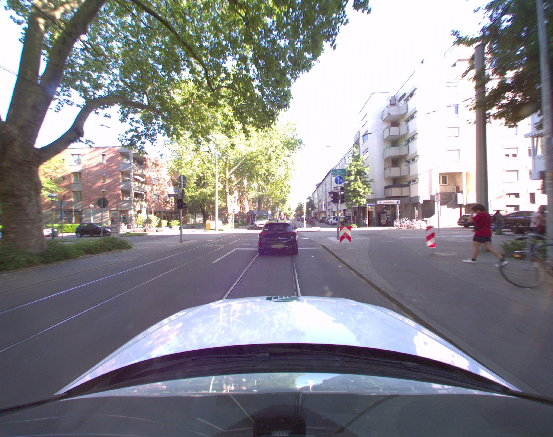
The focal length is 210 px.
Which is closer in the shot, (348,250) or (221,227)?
(348,250)

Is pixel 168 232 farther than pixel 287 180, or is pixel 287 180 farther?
pixel 287 180

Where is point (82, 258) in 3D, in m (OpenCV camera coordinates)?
(-8.27, 1.68, 8.66)

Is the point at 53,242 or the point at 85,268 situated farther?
the point at 53,242

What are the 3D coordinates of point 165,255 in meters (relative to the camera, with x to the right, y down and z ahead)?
(-5.25, 1.71, 9.42)

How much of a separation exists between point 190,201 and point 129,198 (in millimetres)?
12081

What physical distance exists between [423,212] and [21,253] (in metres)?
33.3

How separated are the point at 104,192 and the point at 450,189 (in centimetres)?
5108

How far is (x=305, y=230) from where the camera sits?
2214 cm

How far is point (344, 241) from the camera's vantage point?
9463 mm

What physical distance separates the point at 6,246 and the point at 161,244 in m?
6.96

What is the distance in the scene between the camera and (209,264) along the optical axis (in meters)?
6.99

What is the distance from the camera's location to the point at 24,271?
21.8 ft

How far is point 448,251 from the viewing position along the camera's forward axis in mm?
7975

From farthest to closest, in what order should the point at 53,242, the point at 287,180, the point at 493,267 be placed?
1. the point at 287,180
2. the point at 53,242
3. the point at 493,267

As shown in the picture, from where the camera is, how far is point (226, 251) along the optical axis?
9.76 m

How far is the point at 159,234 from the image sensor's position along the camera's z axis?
24200mm

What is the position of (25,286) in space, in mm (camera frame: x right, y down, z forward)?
(-6453, 1739, 5248)

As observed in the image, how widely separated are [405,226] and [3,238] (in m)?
27.3

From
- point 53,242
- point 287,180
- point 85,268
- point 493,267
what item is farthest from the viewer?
point 287,180

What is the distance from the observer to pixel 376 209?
29514 millimetres

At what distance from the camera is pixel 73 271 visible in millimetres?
6757

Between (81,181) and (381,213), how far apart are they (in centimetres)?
4709
